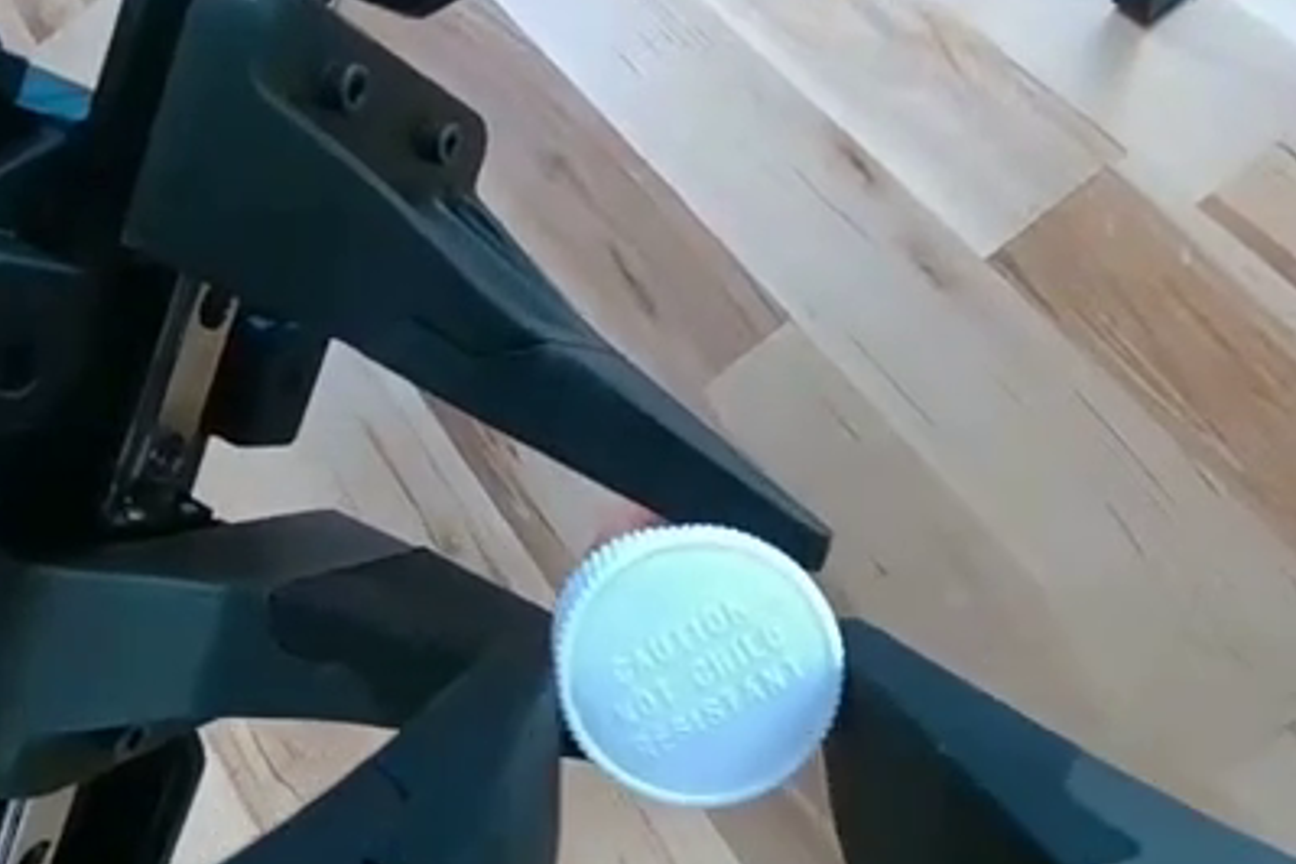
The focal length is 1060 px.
Operator: teleop here, will the white cap fit between the pads at 4 cm open?
Robot: yes
